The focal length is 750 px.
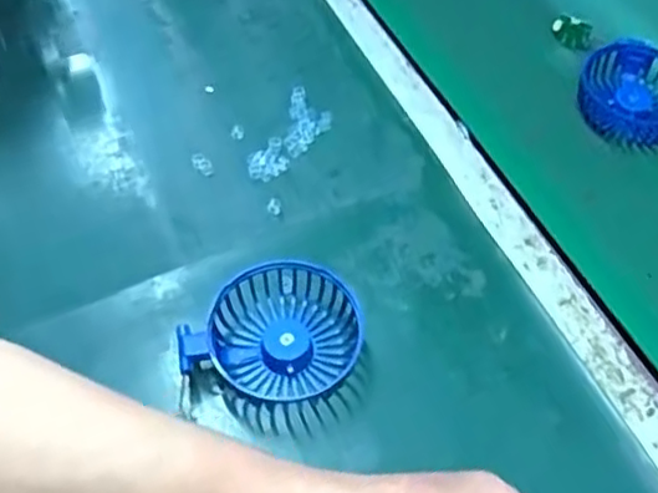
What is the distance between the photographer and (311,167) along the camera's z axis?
0.54 m

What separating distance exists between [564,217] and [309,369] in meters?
0.25

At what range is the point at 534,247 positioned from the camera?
19.91 inches

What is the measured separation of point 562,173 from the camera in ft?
1.91

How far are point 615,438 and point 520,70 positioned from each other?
33.8cm

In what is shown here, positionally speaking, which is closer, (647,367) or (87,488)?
(87,488)

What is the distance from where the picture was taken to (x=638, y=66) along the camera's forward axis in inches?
23.30

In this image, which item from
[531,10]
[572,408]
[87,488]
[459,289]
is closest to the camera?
[87,488]

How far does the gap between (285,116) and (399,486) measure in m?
0.34

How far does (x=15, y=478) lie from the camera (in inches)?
11.67

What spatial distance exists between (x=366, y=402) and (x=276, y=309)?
0.08 m

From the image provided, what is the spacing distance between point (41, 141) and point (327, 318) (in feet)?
0.92

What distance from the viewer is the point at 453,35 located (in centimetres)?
67.1

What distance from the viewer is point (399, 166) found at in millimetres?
533

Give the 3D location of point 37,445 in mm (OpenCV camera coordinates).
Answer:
(-113, 77, 293)

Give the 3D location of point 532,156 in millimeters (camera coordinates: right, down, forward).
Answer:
(166, -74, 603)

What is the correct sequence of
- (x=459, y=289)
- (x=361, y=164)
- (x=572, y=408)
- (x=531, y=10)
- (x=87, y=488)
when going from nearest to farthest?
1. (x=87, y=488)
2. (x=572, y=408)
3. (x=459, y=289)
4. (x=361, y=164)
5. (x=531, y=10)

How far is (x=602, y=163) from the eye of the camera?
0.57m

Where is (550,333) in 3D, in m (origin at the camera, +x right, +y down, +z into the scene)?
(0.138, 0.054, 0.461)

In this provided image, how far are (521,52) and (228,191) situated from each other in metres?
0.29

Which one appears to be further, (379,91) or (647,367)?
(379,91)

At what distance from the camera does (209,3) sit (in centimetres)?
63.3
